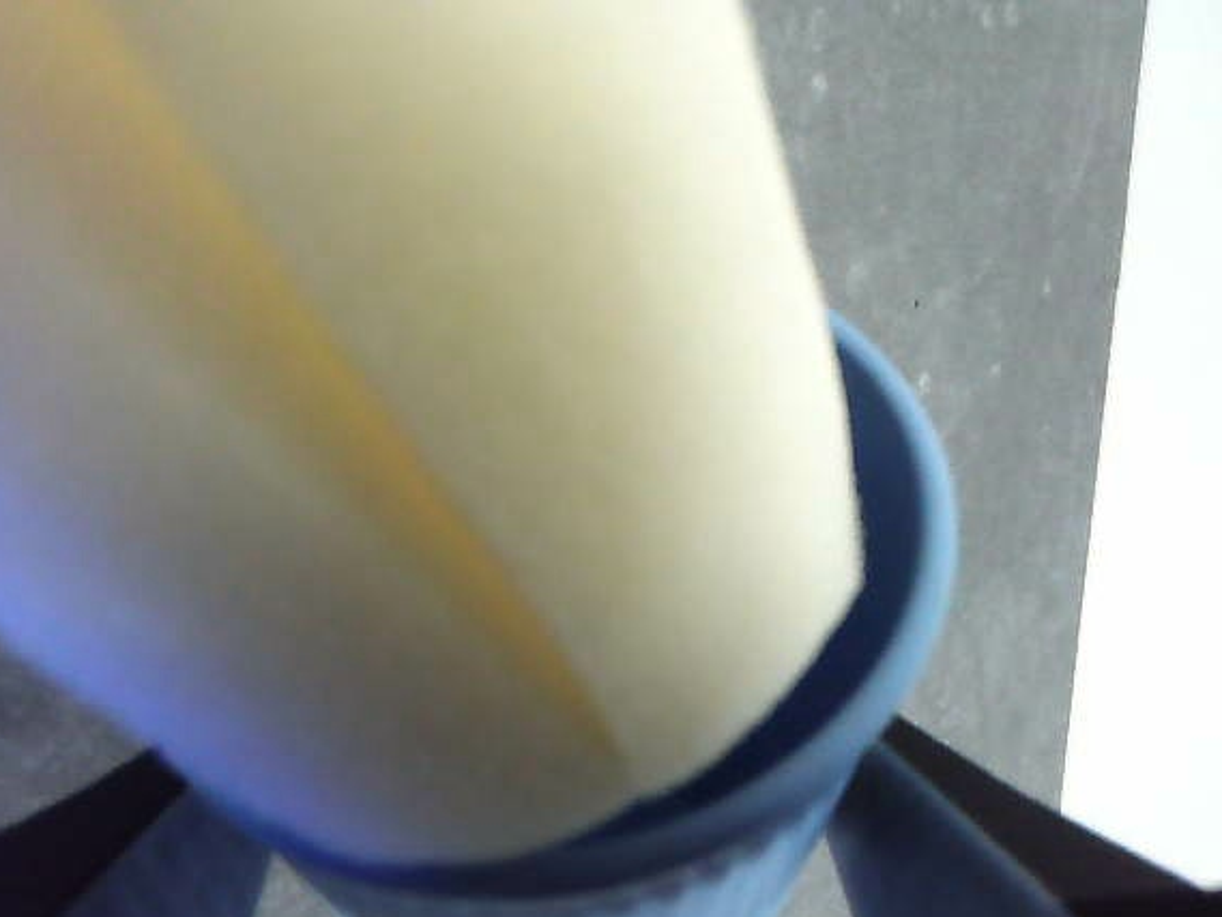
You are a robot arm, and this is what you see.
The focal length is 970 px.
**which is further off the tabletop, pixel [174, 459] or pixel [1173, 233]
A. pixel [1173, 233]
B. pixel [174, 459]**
B

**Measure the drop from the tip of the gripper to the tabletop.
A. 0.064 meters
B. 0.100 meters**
B

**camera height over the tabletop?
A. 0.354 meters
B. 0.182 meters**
B

